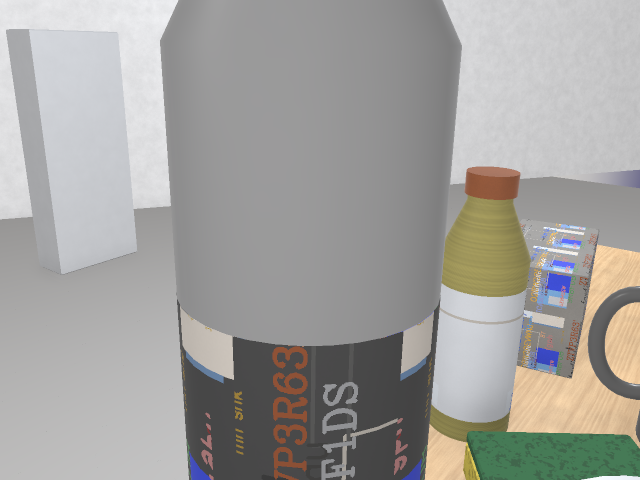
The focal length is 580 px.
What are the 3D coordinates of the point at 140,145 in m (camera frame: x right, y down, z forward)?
(-1.054, -0.555, 3.429)

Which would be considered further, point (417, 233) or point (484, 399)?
point (484, 399)

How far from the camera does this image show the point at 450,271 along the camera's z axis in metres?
0.34

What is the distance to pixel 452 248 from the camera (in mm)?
339

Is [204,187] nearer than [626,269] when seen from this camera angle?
Yes

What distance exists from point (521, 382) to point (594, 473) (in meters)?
0.13

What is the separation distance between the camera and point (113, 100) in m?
2.53

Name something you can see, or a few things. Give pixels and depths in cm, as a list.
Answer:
- bottle (480,308): 33.4 cm

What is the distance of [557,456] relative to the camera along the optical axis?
309 mm

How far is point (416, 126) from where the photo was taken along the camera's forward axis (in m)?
0.15

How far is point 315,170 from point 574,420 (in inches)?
12.84

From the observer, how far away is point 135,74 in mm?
3304

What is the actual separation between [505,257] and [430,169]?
18.7cm

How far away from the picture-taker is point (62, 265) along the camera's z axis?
8.175 feet

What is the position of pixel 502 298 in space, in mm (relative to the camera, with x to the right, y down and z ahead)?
(104, 33, 332)

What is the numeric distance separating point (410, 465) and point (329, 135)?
0.11 metres

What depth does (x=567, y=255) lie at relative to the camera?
45.1 cm

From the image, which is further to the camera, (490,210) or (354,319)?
(490,210)
